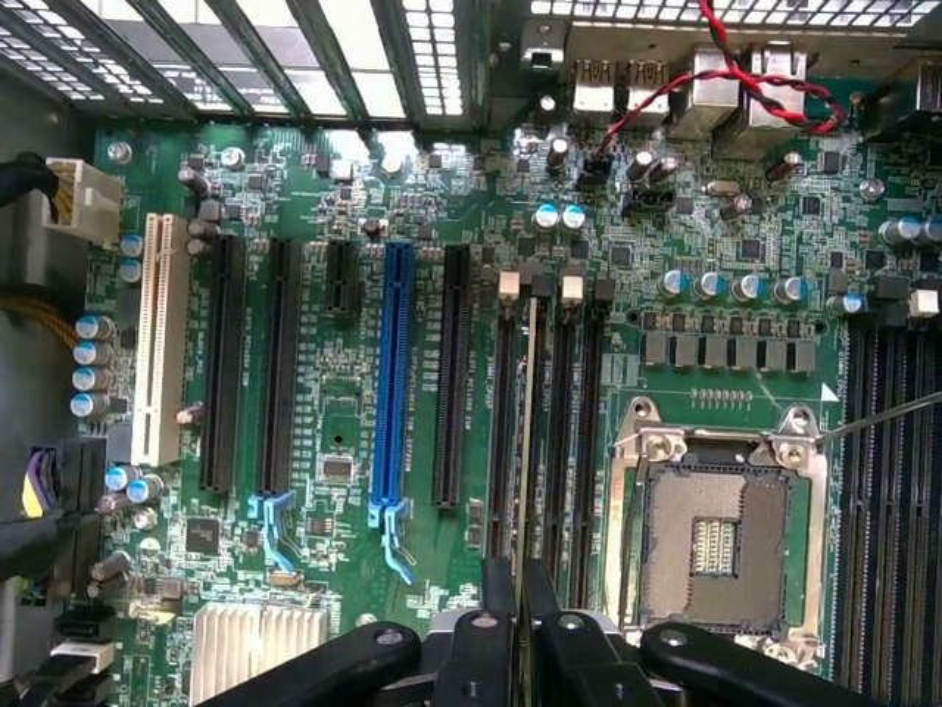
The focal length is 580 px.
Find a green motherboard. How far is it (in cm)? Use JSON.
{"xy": [337, 282], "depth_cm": 20.1}
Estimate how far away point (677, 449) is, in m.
0.202
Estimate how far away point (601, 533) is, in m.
0.204
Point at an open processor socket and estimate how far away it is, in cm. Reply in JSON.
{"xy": [723, 516], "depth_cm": 20.3}
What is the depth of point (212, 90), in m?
0.190
